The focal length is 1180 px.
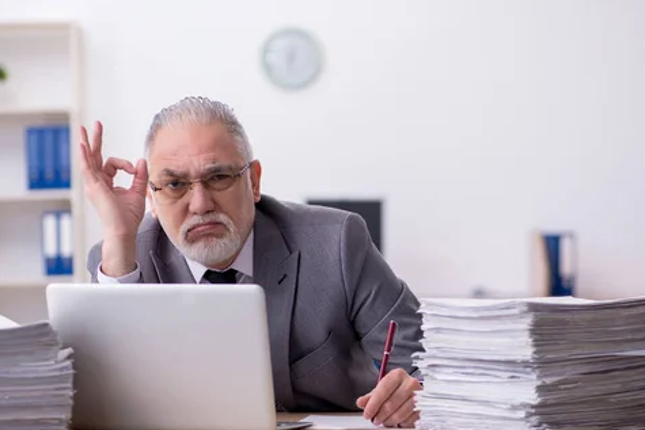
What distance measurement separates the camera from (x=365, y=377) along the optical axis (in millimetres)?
2566

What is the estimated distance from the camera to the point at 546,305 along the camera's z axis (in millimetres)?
1693

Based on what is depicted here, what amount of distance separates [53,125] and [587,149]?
275 centimetres

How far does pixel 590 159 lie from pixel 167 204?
407 centimetres

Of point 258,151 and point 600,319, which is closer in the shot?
point 600,319

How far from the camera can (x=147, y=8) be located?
613cm

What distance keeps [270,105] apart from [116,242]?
3.82 m

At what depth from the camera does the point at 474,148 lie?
20.1 feet

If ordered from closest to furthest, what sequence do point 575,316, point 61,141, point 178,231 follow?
point 575,316
point 178,231
point 61,141

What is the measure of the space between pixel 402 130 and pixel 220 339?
4.45 meters

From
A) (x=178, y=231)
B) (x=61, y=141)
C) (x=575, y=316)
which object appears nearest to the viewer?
(x=575, y=316)

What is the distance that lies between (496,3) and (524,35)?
23 cm

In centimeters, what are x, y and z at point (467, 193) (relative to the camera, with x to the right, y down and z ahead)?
(75, -11, 611)

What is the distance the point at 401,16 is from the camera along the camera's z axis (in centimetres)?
612

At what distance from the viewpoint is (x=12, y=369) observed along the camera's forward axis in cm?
175

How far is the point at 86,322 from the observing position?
1801 millimetres

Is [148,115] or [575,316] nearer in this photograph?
[575,316]

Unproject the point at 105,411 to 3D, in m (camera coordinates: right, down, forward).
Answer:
(-0.33, 0.30, 1.82)

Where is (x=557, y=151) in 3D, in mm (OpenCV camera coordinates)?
(1222, -332, 6125)

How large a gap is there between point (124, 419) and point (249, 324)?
25cm

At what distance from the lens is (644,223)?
616cm

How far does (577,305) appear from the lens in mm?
1728

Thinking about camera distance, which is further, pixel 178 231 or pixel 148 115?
pixel 148 115
